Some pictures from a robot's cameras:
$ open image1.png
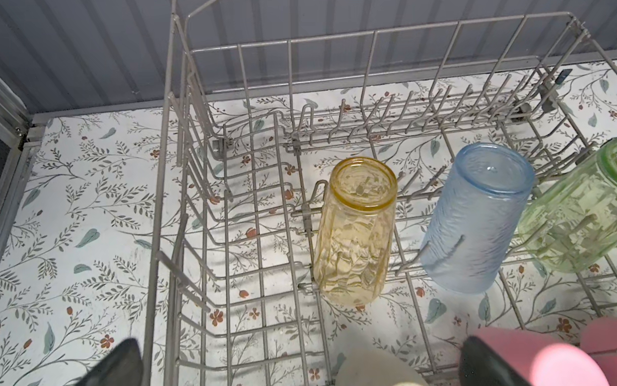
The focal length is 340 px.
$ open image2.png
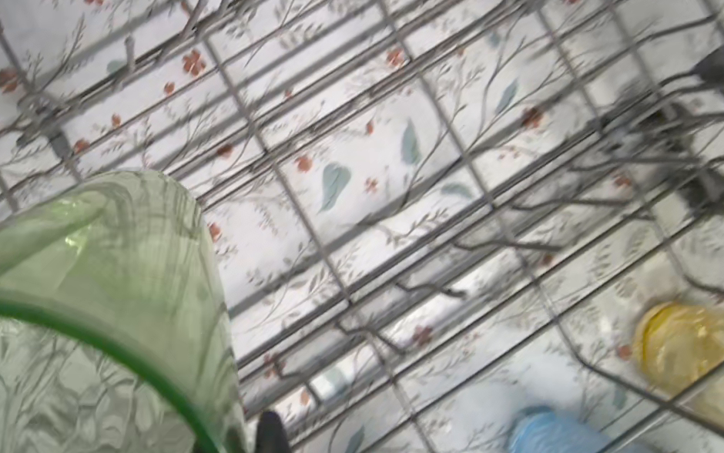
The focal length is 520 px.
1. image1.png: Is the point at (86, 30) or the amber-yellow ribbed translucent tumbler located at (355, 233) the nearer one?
The amber-yellow ribbed translucent tumbler located at (355, 233)
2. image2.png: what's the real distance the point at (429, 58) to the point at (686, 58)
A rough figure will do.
Around 8 in
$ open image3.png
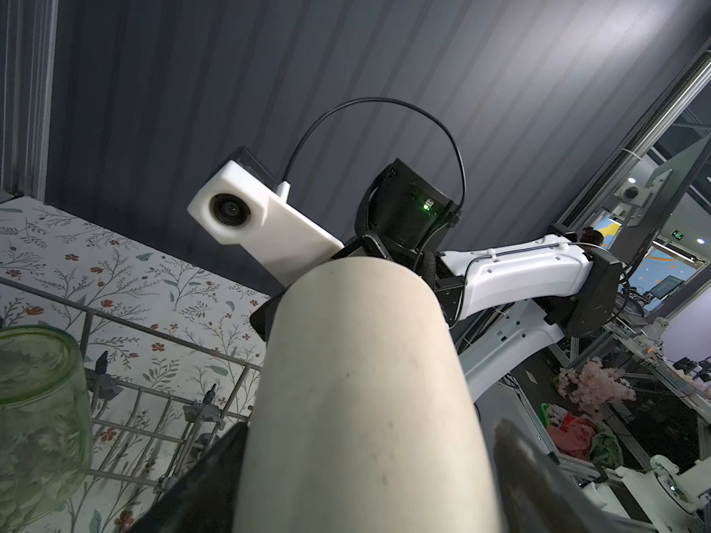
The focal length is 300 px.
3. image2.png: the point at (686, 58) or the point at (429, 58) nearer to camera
The point at (429, 58)
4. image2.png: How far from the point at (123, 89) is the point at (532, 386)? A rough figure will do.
Around 14 in
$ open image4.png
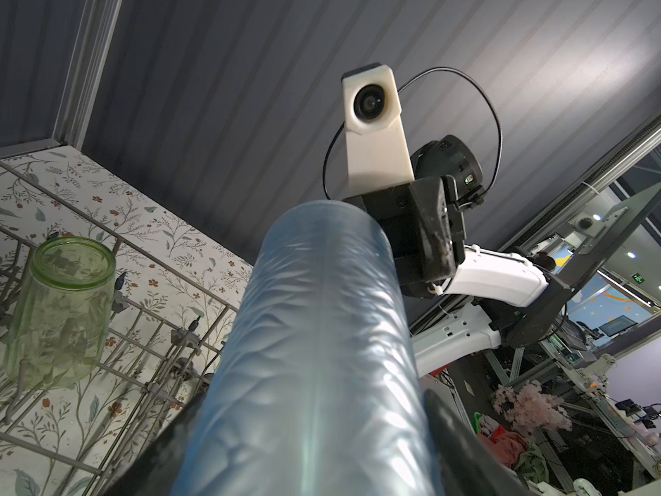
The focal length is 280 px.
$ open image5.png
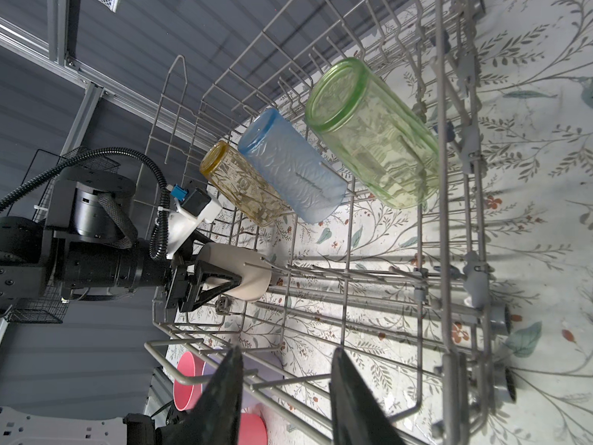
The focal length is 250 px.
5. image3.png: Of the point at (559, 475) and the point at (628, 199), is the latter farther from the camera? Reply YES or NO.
YES
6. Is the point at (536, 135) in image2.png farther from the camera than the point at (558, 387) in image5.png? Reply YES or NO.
YES
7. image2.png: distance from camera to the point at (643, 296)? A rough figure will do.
Around 17 in
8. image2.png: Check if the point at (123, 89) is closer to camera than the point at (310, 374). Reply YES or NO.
YES
